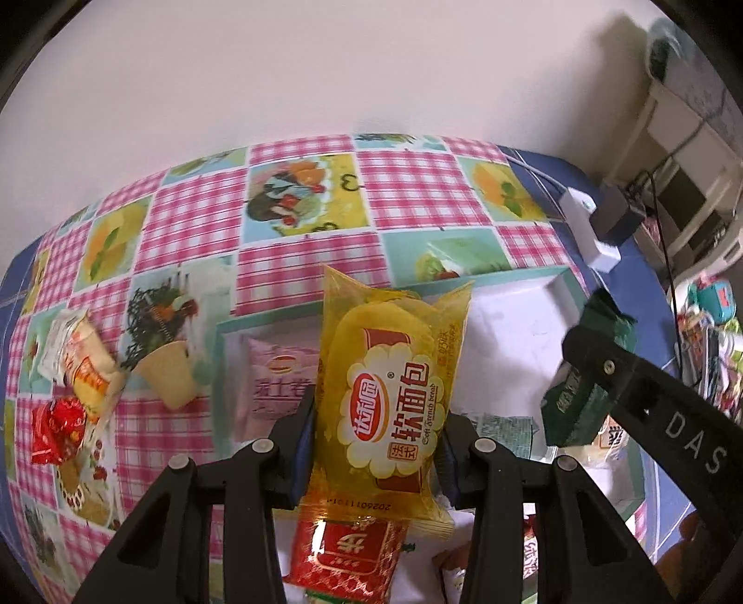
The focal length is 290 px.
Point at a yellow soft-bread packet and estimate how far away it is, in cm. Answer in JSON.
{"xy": [390, 349], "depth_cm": 8.6}
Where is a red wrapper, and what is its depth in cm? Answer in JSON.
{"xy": [349, 561], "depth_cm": 10.3}
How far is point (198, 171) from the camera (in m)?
0.262
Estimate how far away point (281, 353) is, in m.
0.151
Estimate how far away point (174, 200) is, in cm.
24.4
